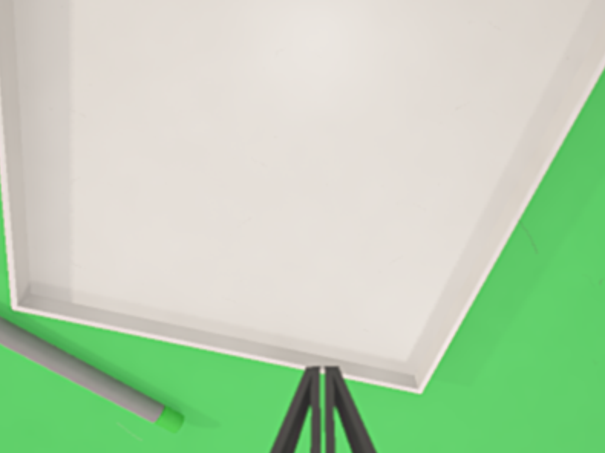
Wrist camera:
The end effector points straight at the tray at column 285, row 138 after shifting 1.4 cm left and 4.4 cm up.
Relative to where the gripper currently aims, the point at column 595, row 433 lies 17.3 cm right and 14.2 cm down.
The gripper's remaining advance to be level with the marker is 8.3 cm.
